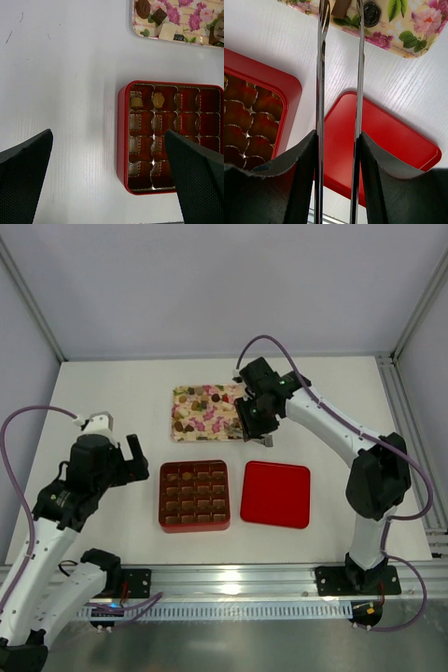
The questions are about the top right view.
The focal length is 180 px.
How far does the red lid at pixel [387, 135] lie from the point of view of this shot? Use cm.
27.9
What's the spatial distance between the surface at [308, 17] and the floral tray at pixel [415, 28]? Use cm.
13.0
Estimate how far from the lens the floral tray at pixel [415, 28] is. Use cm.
21.1
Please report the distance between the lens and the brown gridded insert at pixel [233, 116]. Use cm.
26.5
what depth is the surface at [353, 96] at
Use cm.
25.9
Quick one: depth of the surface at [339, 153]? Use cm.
31.2
